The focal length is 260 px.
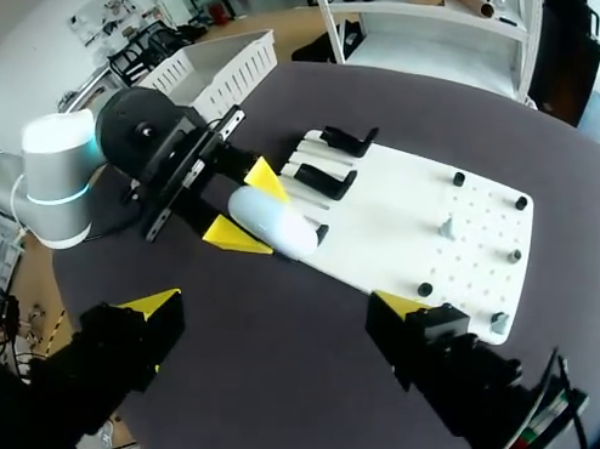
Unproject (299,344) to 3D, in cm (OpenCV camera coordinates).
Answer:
(0.1, 11.1, 22.0)

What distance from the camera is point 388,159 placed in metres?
0.271

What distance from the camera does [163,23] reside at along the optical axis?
6.261 ft

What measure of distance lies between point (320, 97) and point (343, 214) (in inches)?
8.41

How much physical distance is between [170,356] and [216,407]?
8.4cm

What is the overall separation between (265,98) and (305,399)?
1.434 feet

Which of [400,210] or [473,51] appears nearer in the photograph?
[400,210]

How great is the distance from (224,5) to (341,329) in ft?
15.807

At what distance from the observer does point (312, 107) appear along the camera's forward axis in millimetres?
357

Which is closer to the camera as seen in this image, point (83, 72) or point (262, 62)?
point (262, 62)

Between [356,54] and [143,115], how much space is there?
1676 millimetres

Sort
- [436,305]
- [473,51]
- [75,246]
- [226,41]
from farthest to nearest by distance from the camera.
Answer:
1. [473,51]
2. [226,41]
3. [75,246]
4. [436,305]

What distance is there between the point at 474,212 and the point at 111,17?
15.888 feet

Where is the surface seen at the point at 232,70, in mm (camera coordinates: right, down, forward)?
(-112, -260, 368)

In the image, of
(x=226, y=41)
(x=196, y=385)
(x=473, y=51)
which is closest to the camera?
(x=196, y=385)

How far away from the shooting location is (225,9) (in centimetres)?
304.2

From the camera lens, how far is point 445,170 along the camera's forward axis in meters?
0.244

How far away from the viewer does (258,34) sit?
0.413 m

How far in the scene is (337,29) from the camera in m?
1.283

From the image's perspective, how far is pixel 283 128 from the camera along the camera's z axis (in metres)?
0.353

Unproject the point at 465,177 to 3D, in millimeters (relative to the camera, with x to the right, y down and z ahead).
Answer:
(180, -46, 232)

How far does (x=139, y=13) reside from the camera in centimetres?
247.1
